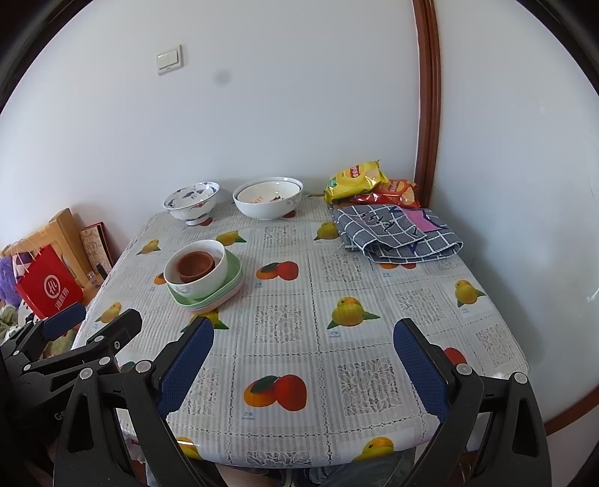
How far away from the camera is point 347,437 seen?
20.8 centimetres

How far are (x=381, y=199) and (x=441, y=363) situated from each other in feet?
1.877

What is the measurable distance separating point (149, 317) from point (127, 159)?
579 millimetres

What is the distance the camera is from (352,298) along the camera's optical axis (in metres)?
0.376

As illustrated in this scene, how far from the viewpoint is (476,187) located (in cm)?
46.0

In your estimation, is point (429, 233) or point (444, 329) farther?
point (429, 233)

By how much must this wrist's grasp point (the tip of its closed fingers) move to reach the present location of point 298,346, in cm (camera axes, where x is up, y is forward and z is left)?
(-9.4, 18.3, 0.8)

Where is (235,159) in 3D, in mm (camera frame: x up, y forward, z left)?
(292, 643, 208)

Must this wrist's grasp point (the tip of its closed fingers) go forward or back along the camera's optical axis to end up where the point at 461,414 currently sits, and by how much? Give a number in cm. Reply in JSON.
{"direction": "back", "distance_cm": 8.4}

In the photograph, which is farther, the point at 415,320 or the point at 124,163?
the point at 124,163

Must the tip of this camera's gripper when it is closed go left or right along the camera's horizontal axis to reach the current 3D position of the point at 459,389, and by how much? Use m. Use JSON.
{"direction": "right", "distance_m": 0.054}

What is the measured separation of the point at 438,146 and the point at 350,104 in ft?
1.027

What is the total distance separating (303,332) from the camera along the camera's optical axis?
33.0cm

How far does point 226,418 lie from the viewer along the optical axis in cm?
23.1

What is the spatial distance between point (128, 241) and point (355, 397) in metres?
0.983

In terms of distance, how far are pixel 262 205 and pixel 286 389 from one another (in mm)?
408

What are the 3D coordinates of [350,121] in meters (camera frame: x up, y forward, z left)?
(0.398, 0.595, -0.140)

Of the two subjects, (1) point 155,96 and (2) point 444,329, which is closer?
(2) point 444,329

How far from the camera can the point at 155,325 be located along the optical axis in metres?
0.338

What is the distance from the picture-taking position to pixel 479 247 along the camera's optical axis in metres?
0.492

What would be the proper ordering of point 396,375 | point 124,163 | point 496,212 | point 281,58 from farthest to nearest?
1. point 124,163
2. point 281,58
3. point 496,212
4. point 396,375

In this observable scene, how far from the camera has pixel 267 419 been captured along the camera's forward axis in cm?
23.3

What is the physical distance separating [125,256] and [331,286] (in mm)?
554

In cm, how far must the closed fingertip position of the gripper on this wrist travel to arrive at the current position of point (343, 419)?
19.8

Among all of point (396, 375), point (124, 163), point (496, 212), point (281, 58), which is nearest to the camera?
point (396, 375)

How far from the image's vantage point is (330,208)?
0.624 metres

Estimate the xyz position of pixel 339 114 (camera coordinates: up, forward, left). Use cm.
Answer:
(40.9, 57.9, -10.6)
